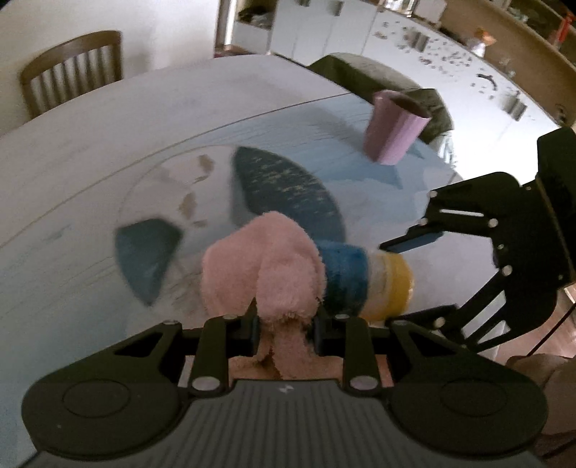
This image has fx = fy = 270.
[INFO] deeper of the spot at (472, 310) and the spot at (494, 141): spot at (494, 141)
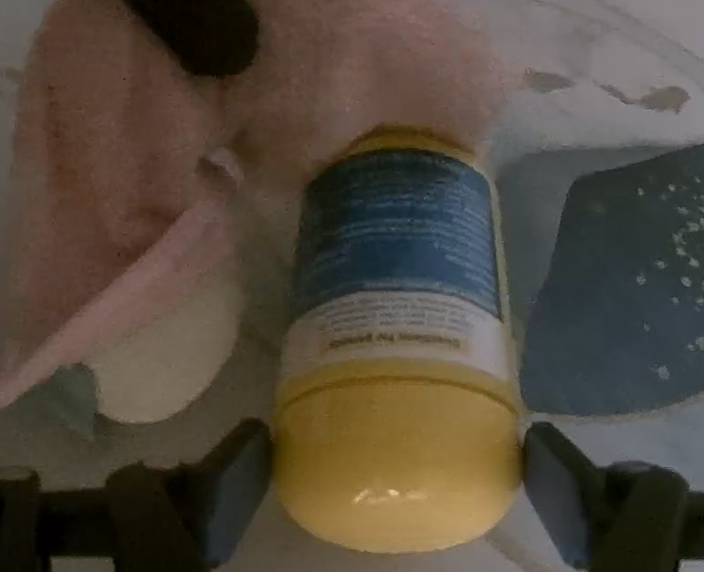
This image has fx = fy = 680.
[INFO] deeper of the spot at (54, 452) and the spot at (158, 91): spot at (54, 452)
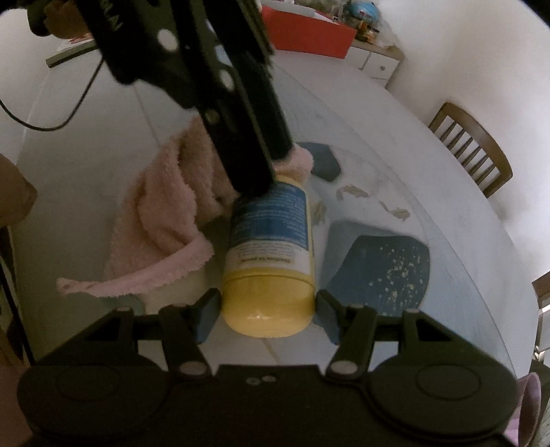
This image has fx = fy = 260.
[INFO] deeper of the spot at (437, 142) and the spot at (485, 189): spot at (485, 189)
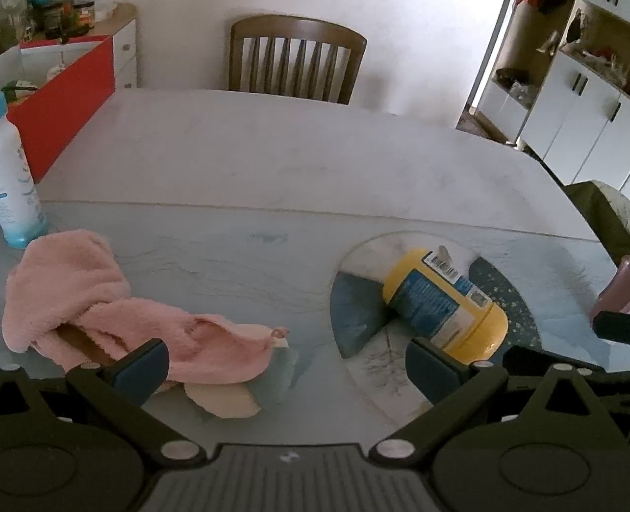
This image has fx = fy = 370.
[INFO] deeper of the spot at (590, 120) and the spot at (439, 61): spot at (590, 120)
